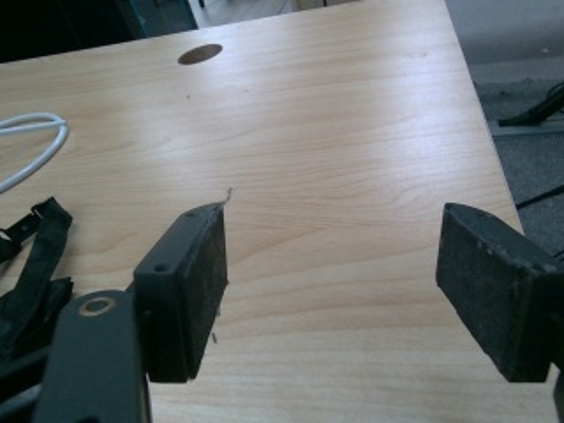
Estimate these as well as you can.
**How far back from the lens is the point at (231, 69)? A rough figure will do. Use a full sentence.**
The estimated depth of the point at (231, 69) from the camera is 36 centimeters.

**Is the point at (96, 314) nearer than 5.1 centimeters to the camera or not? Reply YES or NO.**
NO

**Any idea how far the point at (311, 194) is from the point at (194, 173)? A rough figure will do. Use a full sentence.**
A string stretched from the point at (311, 194) to the point at (194, 173) would measure 8 centimeters.

